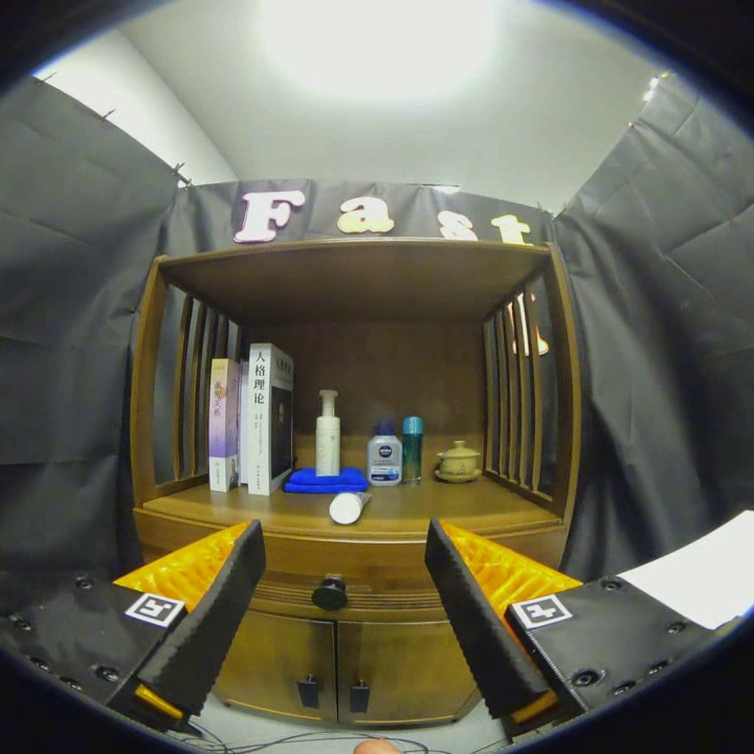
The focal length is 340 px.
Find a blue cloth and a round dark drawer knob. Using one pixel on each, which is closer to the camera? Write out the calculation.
Blue cloth: pixel (303, 483), depth ≈ 53.2 cm
Round dark drawer knob: pixel (331, 593), depth ≈ 30.4 cm
Depths: 30.4 < 53.2
Closer to the camera: round dark drawer knob
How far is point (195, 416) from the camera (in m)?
0.525
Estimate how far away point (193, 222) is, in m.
1.291
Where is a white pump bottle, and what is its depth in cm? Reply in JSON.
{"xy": [327, 422], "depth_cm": 60.7}
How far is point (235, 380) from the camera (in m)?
0.536
